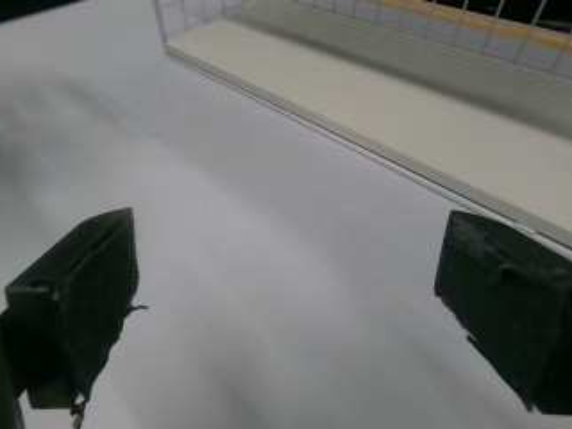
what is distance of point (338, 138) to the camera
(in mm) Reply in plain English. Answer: Point (338, 138) lies at roughly 278 mm from the camera.
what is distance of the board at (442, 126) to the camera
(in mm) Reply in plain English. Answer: The board at (442, 126) lies at roughly 270 mm from the camera.
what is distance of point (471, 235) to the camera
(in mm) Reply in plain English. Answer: Point (471, 235) lies at roughly 84 mm from the camera.
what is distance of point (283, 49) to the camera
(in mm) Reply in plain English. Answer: Point (283, 49) lies at roughly 353 mm from the camera.
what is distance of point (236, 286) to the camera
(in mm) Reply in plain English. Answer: Point (236, 286) lies at roughly 198 mm from the camera.
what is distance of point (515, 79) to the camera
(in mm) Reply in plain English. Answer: Point (515, 79) lies at roughly 310 mm from the camera.
